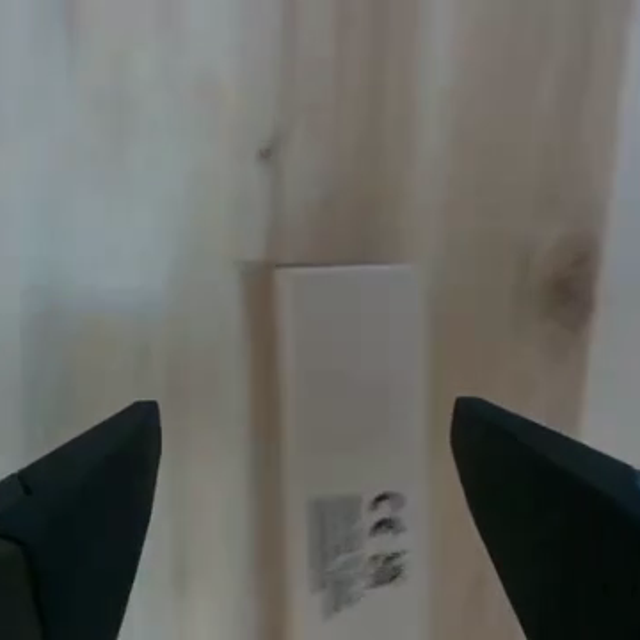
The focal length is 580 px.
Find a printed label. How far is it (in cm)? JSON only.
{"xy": [336, 548], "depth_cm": 12.6}
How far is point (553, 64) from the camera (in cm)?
12.8
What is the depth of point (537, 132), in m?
0.130
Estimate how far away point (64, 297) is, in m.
0.131
